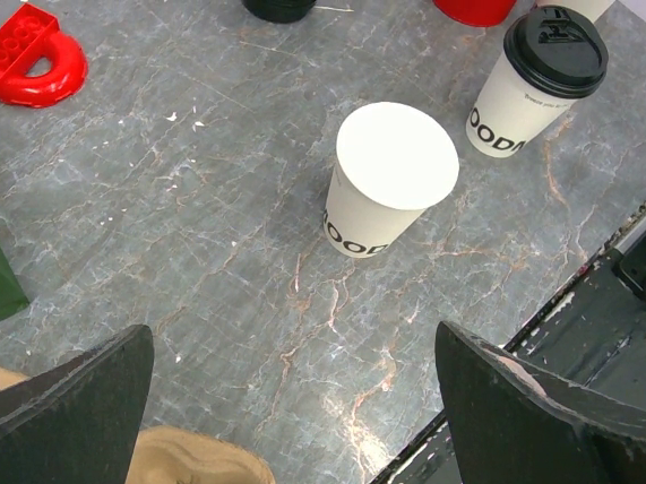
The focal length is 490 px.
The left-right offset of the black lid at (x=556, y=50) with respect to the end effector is 21.5 centimeters to the right.
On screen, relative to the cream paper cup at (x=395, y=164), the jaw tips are lower.
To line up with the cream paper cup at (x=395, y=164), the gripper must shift right.
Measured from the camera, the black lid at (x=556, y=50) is 39.7 centimeters away.
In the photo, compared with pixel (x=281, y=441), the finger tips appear higher.
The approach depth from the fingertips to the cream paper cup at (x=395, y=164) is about 19.0 centimeters.
